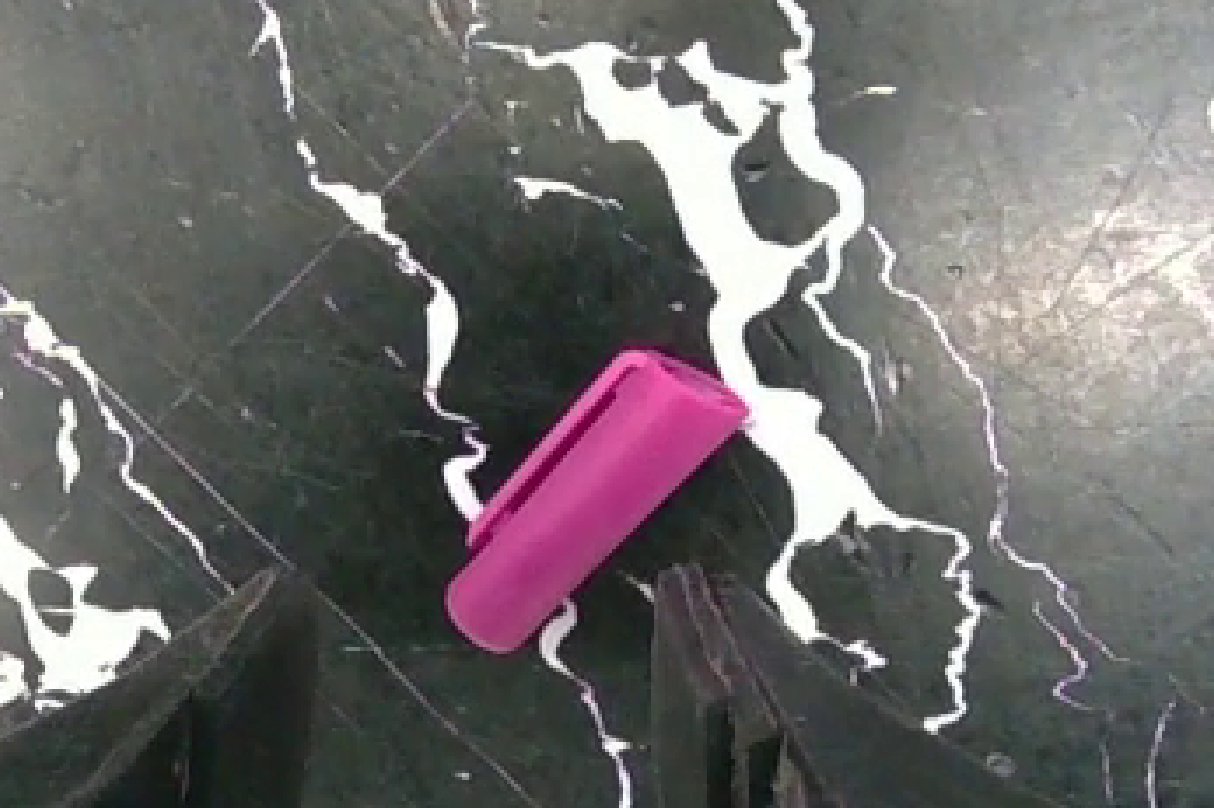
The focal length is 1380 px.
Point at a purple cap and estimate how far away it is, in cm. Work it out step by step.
Position in the image: (596, 491)
Edge pixels: (452, 624), (702, 369)
Size in the image = √((702 - 452)² + (624 - 369)²) = 357 px
True size ≈ 4.2 cm
Distance = focal length × true size / size in the image = 1380 × 4.2 / 357 = 16.2 cm
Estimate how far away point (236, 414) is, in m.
0.17
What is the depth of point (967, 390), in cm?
15.3
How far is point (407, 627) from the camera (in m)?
0.17
